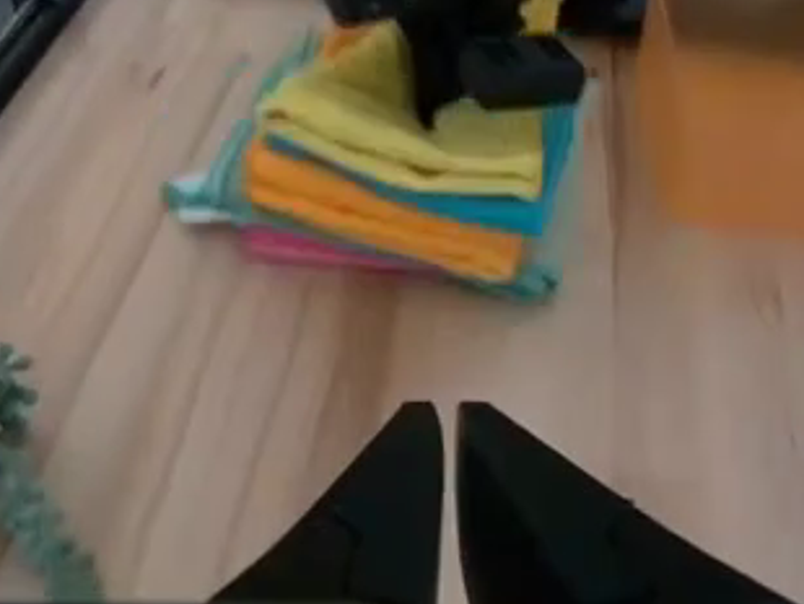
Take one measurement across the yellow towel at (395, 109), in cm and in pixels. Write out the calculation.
Physical size: about 13.3 cm
Edge pixels: (308, 66), (540, 182)
Size in the image = sqrt((540 - 308)^2 + (182 - 66)^2) = 259 px
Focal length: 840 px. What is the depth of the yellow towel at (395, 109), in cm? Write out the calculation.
Distance = focal length * physical size / size in the image = 840 * 13.3 / 259 = 43.1 cm
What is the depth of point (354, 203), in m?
0.43
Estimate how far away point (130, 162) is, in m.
0.51
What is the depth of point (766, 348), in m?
0.44
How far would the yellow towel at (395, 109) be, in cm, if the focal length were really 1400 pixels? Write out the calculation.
Distance = focal length * physical size / size in the image = 1400 * 13.3 / 259 = 71.9 cm
